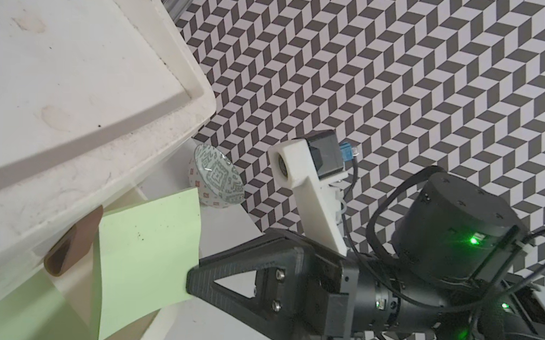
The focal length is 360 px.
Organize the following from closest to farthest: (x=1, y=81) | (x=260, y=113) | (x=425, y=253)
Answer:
1. (x=1, y=81)
2. (x=425, y=253)
3. (x=260, y=113)

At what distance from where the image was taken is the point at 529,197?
68.8cm

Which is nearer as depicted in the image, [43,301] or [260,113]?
[43,301]

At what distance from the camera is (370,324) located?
0.929 ft

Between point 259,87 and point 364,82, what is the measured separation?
0.192 metres

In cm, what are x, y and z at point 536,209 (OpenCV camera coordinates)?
(42.4, 5.5, 69.1)

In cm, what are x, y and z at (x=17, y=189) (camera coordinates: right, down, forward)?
(-8.0, 0.6, 10.3)

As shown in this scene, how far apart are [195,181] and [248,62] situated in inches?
10.80

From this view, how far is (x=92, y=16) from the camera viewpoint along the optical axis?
0.206 meters

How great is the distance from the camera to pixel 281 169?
28.0 centimetres

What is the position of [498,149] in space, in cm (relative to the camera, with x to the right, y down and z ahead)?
(36.2, -3.7, 67.6)

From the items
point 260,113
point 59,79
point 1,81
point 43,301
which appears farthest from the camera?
point 260,113

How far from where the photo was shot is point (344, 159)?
29.0 cm

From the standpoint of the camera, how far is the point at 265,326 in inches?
10.30

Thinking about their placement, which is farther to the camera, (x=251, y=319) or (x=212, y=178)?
(x=212, y=178)

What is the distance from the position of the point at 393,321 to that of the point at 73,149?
0.252 metres

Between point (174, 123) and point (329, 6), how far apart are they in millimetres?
550

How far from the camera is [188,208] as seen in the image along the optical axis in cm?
23.3

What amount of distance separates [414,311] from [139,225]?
20.9 cm

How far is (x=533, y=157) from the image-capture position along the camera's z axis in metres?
0.668

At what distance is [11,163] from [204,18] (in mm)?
659

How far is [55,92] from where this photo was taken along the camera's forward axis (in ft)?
0.487

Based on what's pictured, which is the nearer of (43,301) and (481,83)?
(43,301)
